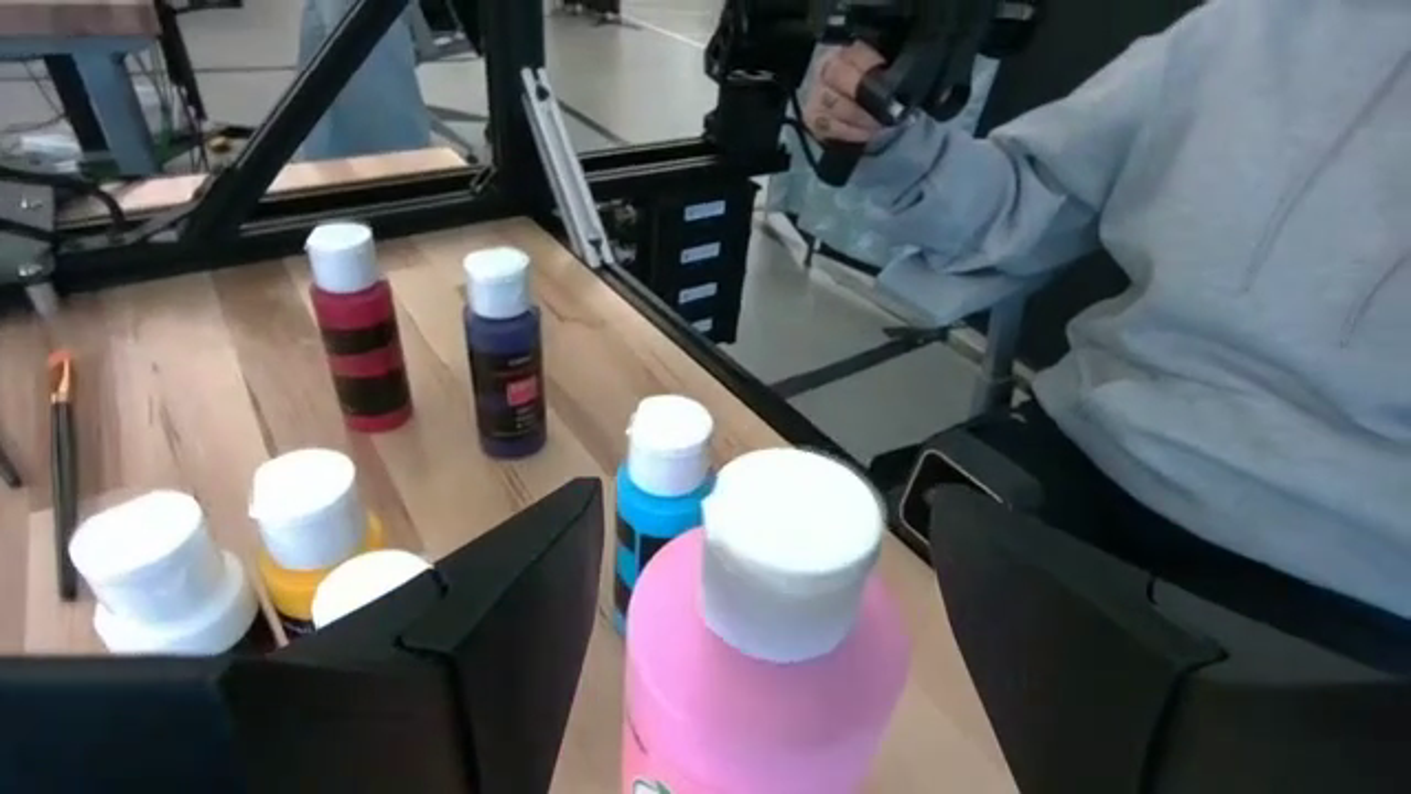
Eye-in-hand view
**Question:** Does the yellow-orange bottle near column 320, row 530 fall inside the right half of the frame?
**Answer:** no

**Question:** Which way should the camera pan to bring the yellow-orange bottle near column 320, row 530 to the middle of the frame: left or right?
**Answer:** left

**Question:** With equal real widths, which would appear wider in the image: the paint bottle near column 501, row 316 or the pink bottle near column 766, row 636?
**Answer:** the pink bottle

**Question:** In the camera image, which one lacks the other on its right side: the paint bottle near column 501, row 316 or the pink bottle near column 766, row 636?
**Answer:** the pink bottle

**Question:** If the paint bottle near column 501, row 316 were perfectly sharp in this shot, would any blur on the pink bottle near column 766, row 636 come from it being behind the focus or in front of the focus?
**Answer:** in front of the focus

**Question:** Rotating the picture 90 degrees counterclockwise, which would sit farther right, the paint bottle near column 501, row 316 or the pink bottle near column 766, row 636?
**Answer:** the pink bottle

